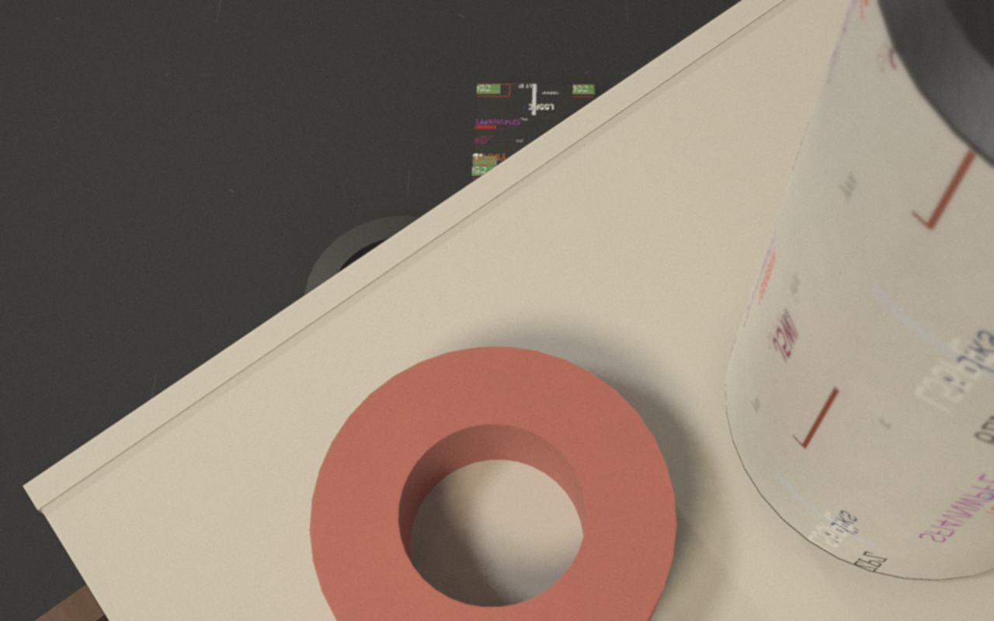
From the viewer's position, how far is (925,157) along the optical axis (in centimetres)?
11.5

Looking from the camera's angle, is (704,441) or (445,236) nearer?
(704,441)

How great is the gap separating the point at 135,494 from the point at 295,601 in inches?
1.51

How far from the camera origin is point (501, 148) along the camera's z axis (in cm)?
68.1

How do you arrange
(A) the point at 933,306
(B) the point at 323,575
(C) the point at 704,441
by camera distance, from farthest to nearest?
(C) the point at 704,441
(B) the point at 323,575
(A) the point at 933,306

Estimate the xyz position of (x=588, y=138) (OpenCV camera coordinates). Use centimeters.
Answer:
(2.0, -3.8, 25.2)

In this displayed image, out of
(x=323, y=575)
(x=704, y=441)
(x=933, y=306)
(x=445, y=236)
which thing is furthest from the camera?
(x=445, y=236)

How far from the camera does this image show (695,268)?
23.7 cm

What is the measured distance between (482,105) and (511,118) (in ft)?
0.066

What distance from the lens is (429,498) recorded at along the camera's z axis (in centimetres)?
21.7

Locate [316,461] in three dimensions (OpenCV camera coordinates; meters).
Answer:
(-0.035, 0.029, 0.221)

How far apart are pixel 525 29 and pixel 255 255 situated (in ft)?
0.762

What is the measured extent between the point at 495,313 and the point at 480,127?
0.467 metres

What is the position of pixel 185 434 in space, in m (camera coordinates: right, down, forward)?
(-0.061, 0.024, 0.225)

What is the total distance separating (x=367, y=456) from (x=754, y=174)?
0.105 meters

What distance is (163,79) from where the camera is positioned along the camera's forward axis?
0.751 m

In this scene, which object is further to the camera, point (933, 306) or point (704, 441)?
point (704, 441)

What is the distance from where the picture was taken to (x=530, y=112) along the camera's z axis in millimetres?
692

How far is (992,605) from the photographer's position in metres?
0.204

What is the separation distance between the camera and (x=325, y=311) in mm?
235

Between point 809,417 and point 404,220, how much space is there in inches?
20.05

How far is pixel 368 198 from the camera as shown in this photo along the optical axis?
70.4 centimetres

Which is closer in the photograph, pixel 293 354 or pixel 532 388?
pixel 532 388
